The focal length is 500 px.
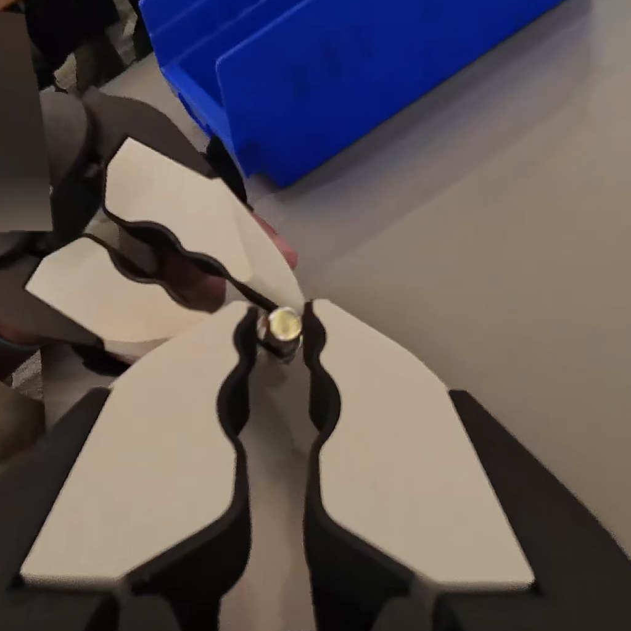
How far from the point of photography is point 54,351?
0.350m

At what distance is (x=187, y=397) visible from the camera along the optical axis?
9.0 cm

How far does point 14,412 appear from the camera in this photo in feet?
1.014

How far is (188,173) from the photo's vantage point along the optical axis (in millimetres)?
166

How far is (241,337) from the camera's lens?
0.111m

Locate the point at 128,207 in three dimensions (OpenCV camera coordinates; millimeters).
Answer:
(-65, -36, 167)

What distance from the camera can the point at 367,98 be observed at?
1.142 ft

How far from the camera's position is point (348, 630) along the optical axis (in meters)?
0.179

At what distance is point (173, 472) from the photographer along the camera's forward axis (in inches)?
2.93

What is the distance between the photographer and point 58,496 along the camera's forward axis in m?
0.069

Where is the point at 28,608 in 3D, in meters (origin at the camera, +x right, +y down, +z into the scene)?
(-0.035, 0.035, 0.055)

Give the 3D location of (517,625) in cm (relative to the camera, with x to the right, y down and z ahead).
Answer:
(2.3, 3.7, 5.8)
